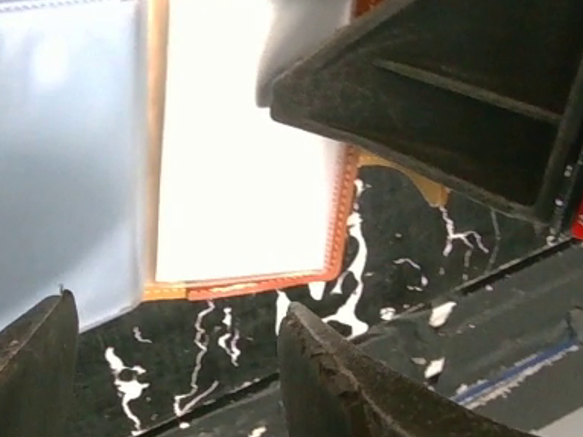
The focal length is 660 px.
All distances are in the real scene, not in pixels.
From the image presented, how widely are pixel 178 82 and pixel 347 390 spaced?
115mm

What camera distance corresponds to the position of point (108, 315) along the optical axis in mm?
203

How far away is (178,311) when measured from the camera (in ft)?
0.740

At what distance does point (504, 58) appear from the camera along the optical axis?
15.4 cm

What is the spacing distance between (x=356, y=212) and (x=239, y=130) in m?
0.067

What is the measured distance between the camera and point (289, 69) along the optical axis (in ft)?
0.652

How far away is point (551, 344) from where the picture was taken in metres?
0.353

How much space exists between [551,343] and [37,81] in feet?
0.950

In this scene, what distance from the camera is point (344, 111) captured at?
0.181 m

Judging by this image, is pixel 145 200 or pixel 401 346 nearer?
pixel 145 200

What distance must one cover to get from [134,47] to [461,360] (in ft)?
0.730

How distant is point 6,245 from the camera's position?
17.3 centimetres

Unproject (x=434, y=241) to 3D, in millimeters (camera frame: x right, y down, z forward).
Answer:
(55, 9, 274)

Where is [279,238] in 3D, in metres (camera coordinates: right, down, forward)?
(-0.005, 0.007, 0.220)

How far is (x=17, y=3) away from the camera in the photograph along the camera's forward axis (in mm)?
148

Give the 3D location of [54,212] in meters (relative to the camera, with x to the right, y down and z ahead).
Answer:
(-0.066, -0.002, 0.177)

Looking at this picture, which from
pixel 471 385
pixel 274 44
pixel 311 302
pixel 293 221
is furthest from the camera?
pixel 471 385

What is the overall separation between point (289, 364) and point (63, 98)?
3.51 inches

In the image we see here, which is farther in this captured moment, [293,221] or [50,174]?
[293,221]

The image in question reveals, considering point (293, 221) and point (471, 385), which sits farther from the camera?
point (471, 385)

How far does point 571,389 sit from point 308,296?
0.659ft

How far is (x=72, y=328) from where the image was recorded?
0.467 ft

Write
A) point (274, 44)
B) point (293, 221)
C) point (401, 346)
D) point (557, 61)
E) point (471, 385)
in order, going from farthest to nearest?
1. point (471, 385)
2. point (401, 346)
3. point (293, 221)
4. point (274, 44)
5. point (557, 61)
